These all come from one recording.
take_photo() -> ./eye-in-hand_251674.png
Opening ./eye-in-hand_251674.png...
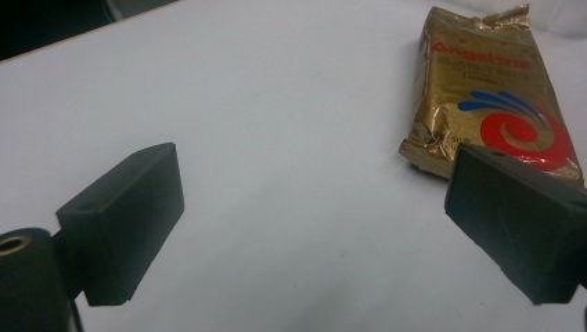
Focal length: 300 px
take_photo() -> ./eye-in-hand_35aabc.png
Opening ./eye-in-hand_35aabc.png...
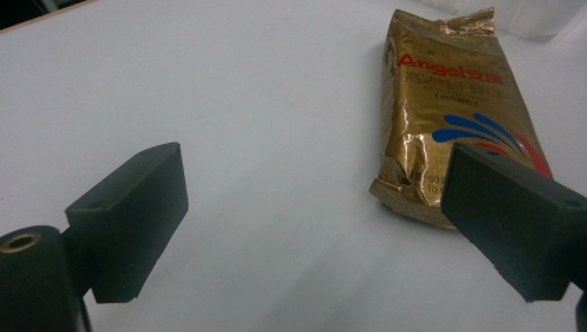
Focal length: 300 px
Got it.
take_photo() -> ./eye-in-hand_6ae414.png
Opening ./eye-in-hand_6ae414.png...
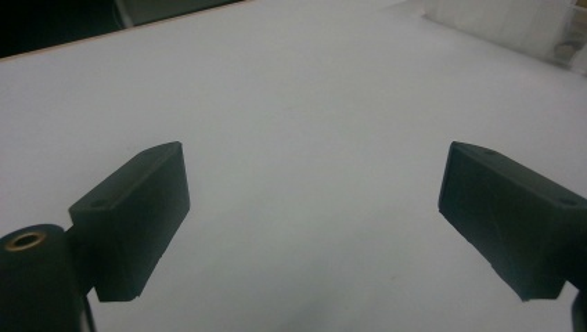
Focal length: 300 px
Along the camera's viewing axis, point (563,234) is 6.3 cm out.
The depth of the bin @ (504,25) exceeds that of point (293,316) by 18.7 cm.
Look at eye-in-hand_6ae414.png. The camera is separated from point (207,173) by 19.3 cm.
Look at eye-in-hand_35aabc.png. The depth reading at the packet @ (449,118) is 16.3 cm.
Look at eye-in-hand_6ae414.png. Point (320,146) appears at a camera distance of 21.2 cm.
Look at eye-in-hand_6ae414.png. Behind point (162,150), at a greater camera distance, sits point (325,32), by 27.0 cm.
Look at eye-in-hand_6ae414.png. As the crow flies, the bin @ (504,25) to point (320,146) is 26.9 cm.
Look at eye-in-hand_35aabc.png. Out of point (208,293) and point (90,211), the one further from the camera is point (208,293).
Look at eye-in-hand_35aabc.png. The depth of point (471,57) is 20.2 cm.
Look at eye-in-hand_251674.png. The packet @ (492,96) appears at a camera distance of 18.0 cm.
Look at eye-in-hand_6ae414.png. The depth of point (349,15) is 40.2 cm.
